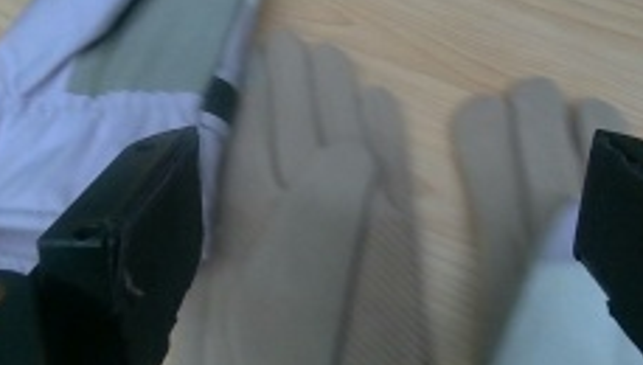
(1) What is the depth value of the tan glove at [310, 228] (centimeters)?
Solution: Somewhere near 23.5 centimeters.
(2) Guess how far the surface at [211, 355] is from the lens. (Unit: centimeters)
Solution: 21.5 centimeters or so.
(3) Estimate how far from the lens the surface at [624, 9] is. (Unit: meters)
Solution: 0.281 meters from the camera.
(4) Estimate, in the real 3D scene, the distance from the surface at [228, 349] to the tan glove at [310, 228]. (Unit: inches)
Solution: I get 2.1 inches.
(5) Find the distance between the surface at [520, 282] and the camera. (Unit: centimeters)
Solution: It's roughly 22.0 centimeters from the lens.
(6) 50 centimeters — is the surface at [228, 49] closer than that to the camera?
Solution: yes
